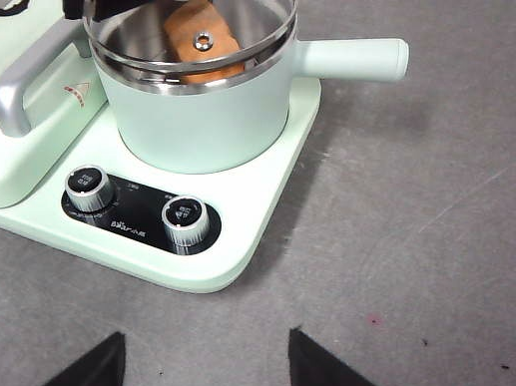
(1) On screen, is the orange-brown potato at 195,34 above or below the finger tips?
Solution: above
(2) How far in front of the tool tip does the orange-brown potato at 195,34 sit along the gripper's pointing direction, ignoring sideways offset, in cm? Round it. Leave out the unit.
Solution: 26
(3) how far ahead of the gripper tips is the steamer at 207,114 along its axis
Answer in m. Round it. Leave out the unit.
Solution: 0.22
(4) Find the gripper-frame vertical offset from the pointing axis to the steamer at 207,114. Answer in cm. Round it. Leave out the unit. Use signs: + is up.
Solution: 4
